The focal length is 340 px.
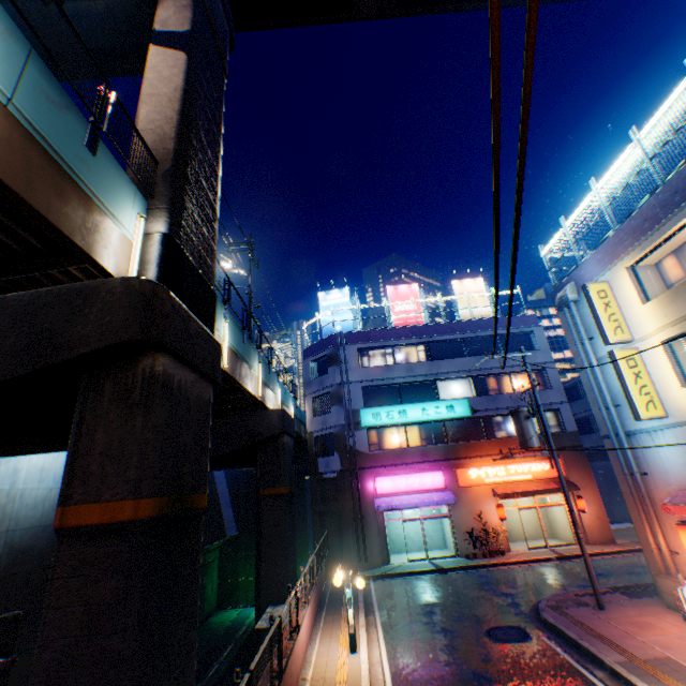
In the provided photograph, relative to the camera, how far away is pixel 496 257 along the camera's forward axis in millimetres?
2770

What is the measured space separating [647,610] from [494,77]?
57.2 feet

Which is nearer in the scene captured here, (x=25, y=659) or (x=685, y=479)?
(x=685, y=479)

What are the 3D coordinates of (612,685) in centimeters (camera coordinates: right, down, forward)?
(659, 837, 838)

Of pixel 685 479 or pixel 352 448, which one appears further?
pixel 352 448

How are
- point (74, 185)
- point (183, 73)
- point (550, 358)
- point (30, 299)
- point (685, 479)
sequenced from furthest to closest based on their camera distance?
point (550, 358) → point (685, 479) → point (183, 73) → point (30, 299) → point (74, 185)

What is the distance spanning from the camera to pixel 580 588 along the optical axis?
46.4ft

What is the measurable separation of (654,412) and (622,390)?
1.06m

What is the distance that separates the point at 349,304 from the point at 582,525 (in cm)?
2195

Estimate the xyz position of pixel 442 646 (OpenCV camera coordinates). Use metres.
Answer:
(3.20, 9.81, 11.08)

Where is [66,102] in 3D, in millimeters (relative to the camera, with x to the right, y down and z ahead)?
(-4878, -4253, 6062)

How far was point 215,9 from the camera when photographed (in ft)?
45.4

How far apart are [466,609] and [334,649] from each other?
592cm

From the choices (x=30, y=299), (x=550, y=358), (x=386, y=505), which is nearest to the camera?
(x=30, y=299)

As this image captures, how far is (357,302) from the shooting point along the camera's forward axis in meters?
28.0

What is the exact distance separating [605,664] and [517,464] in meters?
14.7

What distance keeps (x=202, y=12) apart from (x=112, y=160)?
936 centimetres

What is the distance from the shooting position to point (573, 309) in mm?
15156

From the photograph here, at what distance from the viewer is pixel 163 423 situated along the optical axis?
6.85 metres

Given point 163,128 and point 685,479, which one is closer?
point 163,128

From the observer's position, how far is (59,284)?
7543 mm

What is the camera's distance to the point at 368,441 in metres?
23.9

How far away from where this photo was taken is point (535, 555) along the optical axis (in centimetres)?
1981
